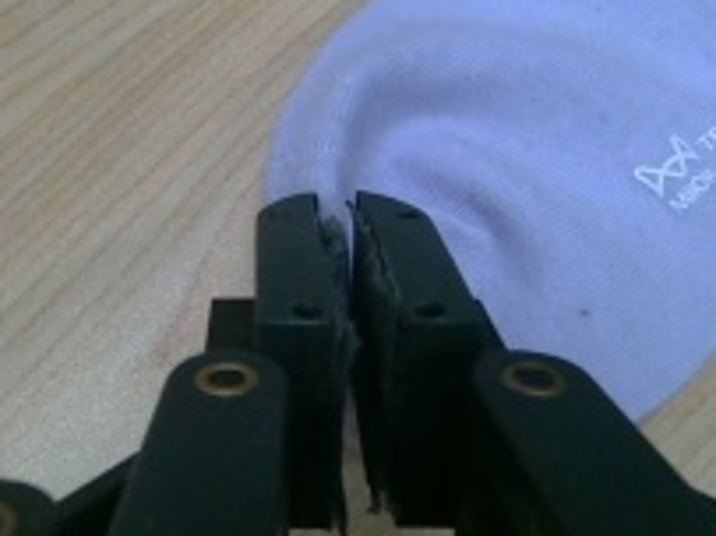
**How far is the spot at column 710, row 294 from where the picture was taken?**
0.122 m, roughly.

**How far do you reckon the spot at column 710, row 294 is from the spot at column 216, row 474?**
approx 0.089 m

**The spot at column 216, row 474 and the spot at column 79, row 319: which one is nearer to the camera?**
Should be the spot at column 216, row 474.

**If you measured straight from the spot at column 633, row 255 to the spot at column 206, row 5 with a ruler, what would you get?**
About 0.087 m apart.

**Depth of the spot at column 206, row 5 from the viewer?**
Close to 0.141 m.

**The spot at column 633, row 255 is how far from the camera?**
Somewhere near 0.120 m.

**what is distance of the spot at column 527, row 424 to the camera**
Around 0.068 m.

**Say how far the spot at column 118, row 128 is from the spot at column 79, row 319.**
That's roughly 0.035 m.

